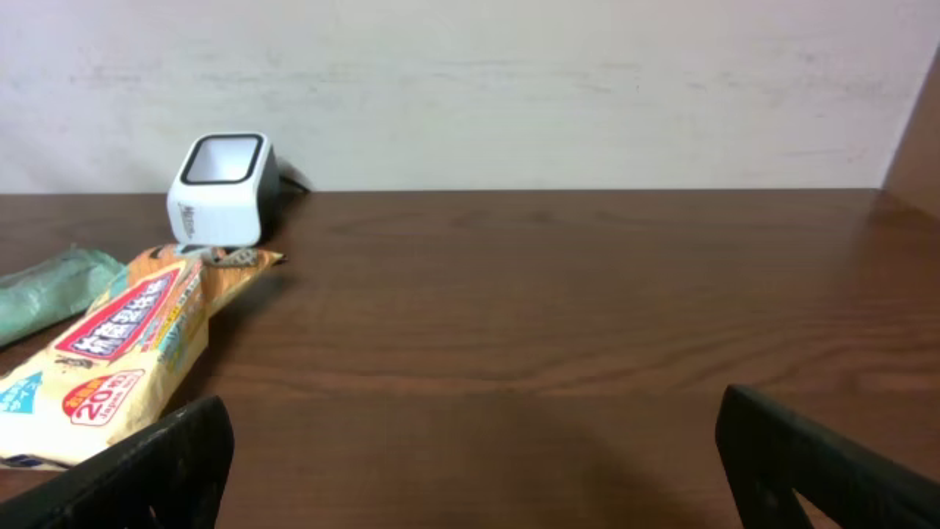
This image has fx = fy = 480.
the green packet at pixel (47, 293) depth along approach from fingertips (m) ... 0.25
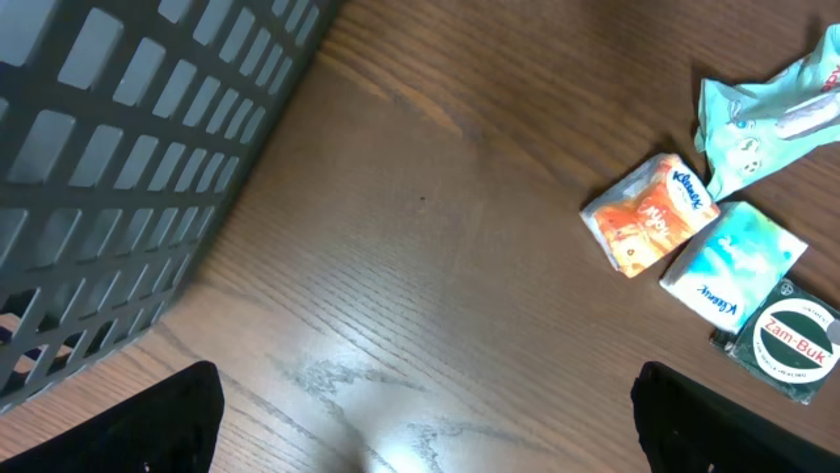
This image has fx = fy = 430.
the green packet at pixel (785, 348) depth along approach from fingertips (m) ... 0.15
